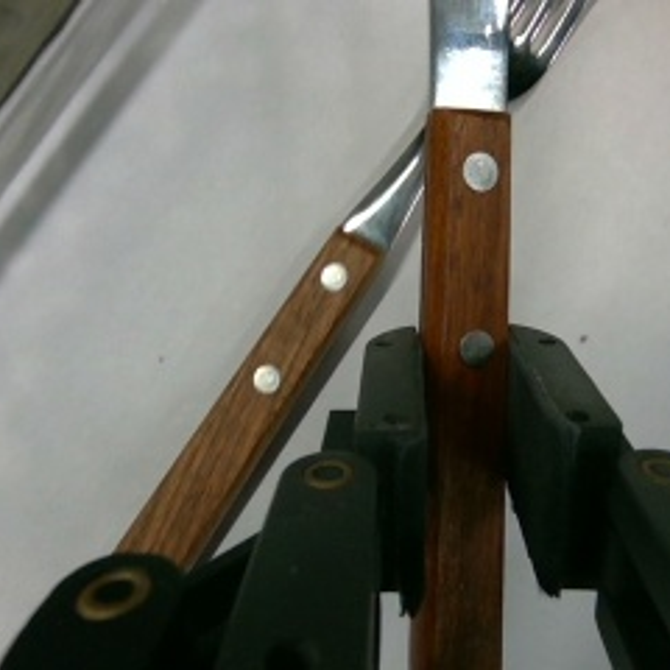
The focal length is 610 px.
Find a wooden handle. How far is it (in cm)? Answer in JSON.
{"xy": [266, 378], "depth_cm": 13.3}
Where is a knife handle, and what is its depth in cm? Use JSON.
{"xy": [464, 280], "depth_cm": 8.2}
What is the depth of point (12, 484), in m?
0.141
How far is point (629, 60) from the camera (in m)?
0.150
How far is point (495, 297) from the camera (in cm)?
8.3
